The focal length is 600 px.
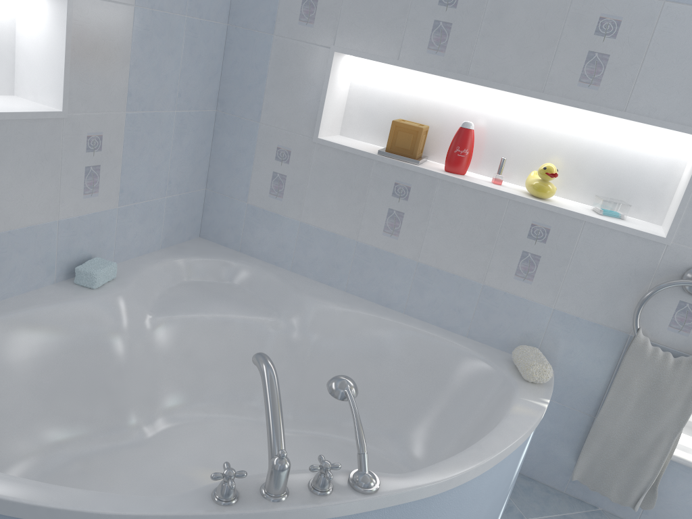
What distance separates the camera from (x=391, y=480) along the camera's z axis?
4.59 feet

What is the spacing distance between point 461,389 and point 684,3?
4.53 ft

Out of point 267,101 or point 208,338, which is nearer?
point 208,338

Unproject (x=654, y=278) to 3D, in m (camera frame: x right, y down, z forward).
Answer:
(0.99, 0.06, 1.92)

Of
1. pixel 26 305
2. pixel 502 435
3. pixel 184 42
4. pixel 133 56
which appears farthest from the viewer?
pixel 184 42

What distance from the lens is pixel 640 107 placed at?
71.9 inches

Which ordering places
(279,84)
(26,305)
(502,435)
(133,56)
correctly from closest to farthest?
(502,435)
(26,305)
(133,56)
(279,84)

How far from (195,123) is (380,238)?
852 millimetres

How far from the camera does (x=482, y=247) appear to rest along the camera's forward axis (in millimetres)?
2125

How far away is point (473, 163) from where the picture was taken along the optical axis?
226 cm

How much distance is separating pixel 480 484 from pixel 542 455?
0.72 m

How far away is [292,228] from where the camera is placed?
2.42 metres

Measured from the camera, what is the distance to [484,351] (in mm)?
2153

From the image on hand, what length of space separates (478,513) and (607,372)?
709mm

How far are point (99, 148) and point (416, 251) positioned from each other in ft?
3.76

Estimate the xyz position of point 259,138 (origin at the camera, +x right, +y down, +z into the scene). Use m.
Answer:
(-0.34, -0.48, 2.38)

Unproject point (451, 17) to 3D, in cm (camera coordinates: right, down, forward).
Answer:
(35, -80, 199)

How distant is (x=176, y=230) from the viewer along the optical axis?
2454mm

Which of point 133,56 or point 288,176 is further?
point 288,176

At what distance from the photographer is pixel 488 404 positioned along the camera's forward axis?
2030 mm

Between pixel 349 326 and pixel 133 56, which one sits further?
pixel 349 326

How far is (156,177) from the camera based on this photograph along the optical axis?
2.24 meters

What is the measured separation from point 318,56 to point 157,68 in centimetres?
57
